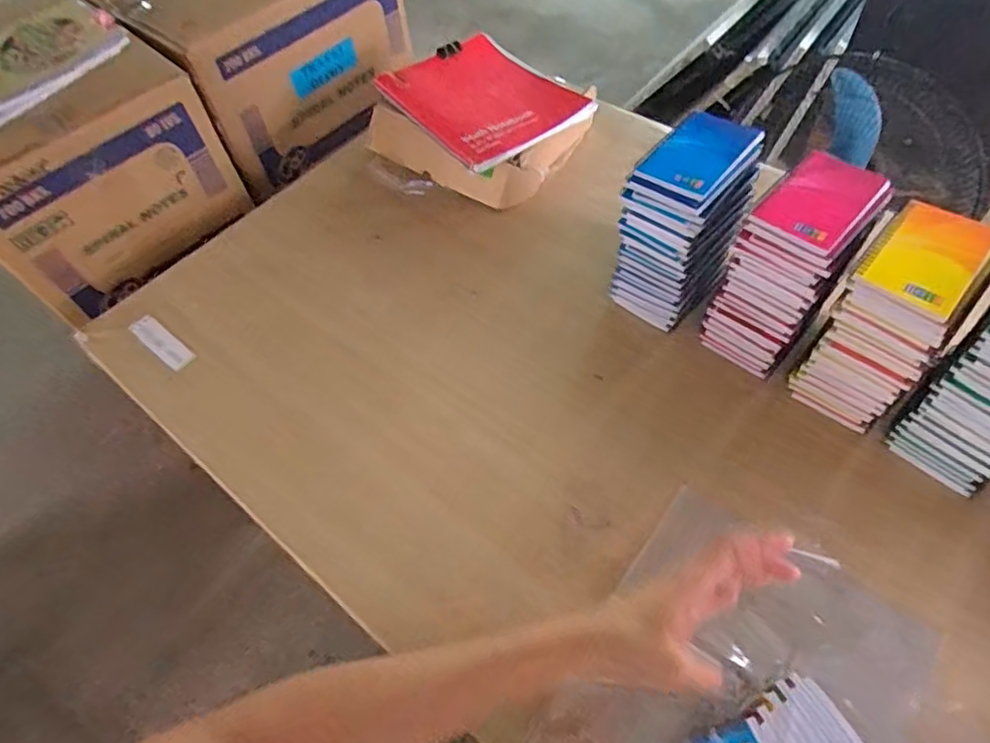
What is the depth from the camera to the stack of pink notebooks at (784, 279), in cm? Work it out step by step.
Edges: (847, 163), (719, 355)
Real span across the line of sight ≈ 25.4 cm
Span in pixels = √((847 - 719)² + (355 - 163)²) = 231 px
Focal length ≈ 610 px
Distance from the camera = focal length × real span / span in pixels = 610 × 25.4 / 231 = 67.1 cm
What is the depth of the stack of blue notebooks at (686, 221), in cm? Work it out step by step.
Edges: (719, 117), (636, 317)
Real span across the line of sight ≈ 25.5 cm
Span in pixels = √((719 - 636)² + (317 - 117)²) = 217 px
Distance from the camera = focal length × real span / span in pixels = 610 × 25.5 / 217 = 71.7 cm
